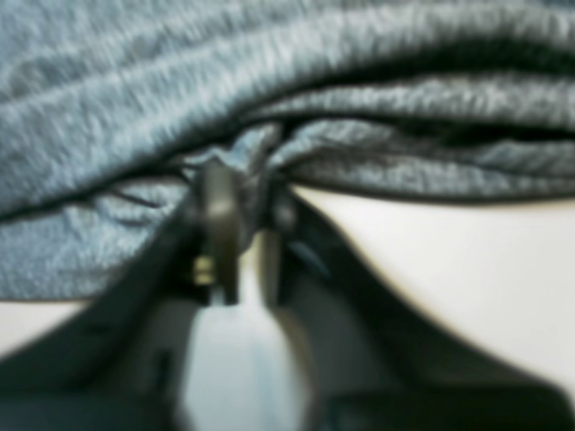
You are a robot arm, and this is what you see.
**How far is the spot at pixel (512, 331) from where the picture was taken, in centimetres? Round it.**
9 centimetres

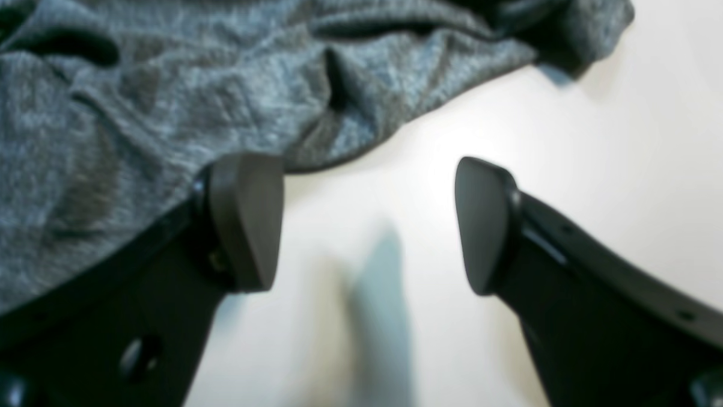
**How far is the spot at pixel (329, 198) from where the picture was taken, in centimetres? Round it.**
13 centimetres

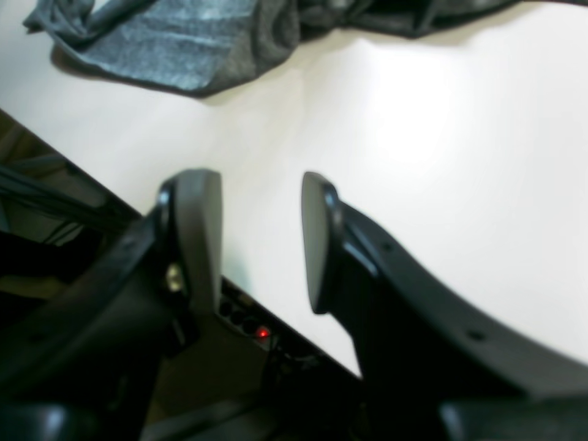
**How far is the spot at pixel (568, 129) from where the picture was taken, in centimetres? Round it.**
15 centimetres

